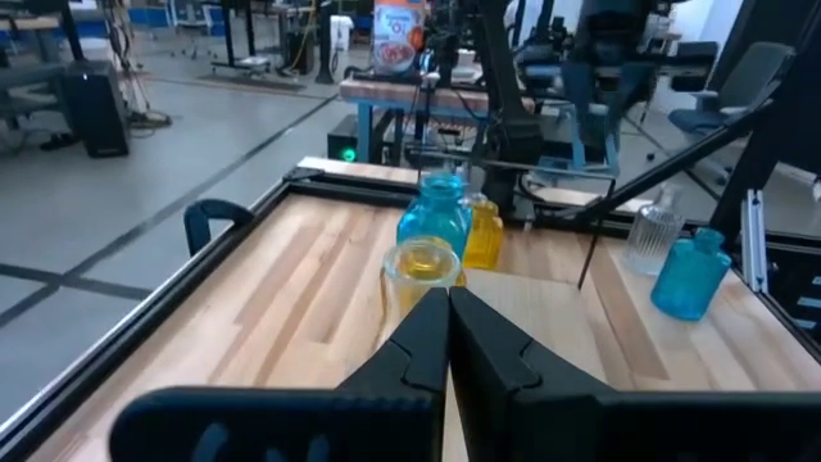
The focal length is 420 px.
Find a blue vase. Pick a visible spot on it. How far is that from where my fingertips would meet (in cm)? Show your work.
Where the fingertips would meet: at (451, 307), depth ≈ 11.0 cm
Blue vase: at (697, 265), depth ≈ 49.7 cm
Ahead = object depth - fingertip depth = 49.7 - 11.0 = 38.7 cm
Right of the fingertips ≈ 33.2 cm
Down from the fingertips ≈ 1.7 cm
Distance = √(ahead² + right² + down²) = √(38.7² + 33.2² + 1.7²) = 51.0 cm
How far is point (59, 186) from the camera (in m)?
2.571
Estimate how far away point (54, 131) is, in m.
3.234
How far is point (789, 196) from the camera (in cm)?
326.6
